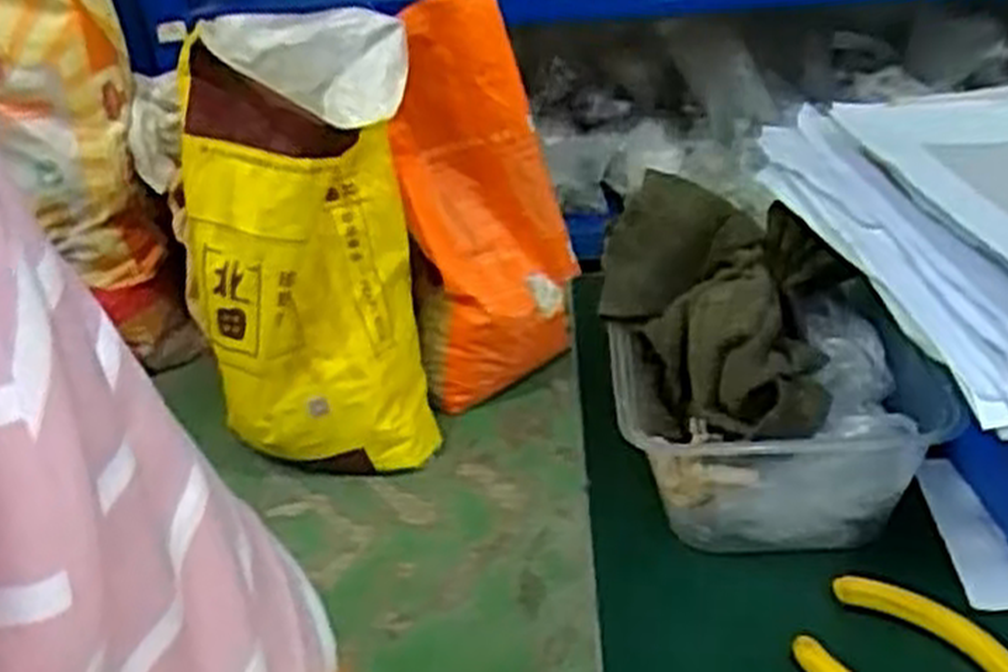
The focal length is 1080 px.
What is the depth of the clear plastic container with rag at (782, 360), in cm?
40.2
